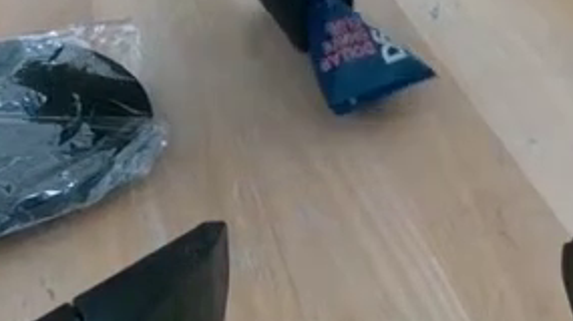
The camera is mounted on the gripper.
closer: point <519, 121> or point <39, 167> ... point <39, 167>
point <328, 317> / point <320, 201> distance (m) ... 0.044
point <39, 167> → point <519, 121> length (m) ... 0.173
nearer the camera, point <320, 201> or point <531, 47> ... point <320, 201>
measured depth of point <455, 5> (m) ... 0.310
